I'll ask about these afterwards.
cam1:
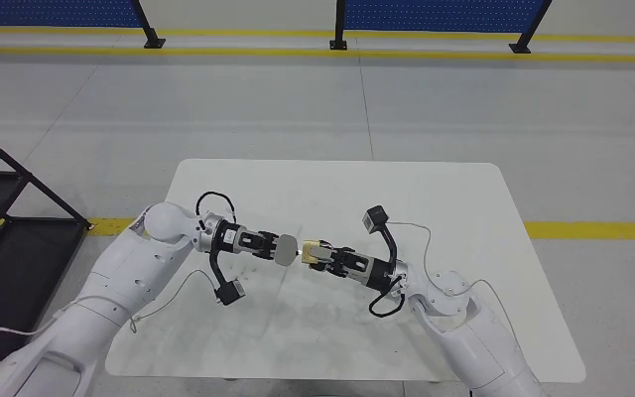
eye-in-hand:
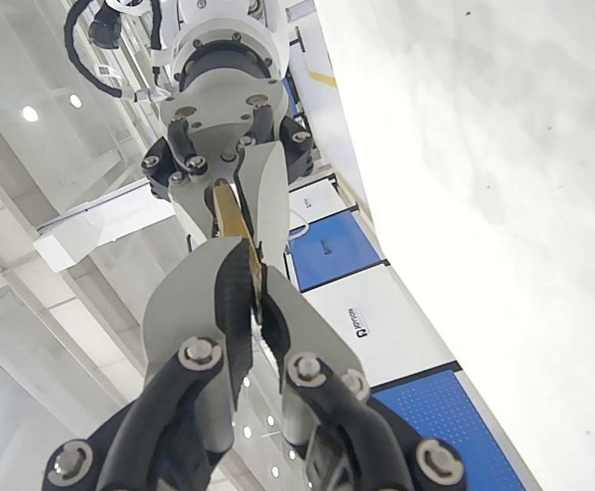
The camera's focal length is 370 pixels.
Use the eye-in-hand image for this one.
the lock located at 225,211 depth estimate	5.8 inches.
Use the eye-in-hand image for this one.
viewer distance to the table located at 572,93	7.0 inches.
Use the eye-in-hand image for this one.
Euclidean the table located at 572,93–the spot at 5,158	201.2 inches.
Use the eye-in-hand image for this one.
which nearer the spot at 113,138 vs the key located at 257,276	The key located at 257,276.
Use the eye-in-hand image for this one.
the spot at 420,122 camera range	14.5 inches.
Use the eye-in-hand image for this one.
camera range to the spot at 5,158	152.9 inches.
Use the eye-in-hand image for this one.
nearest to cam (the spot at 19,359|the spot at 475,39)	The spot at 475,39.
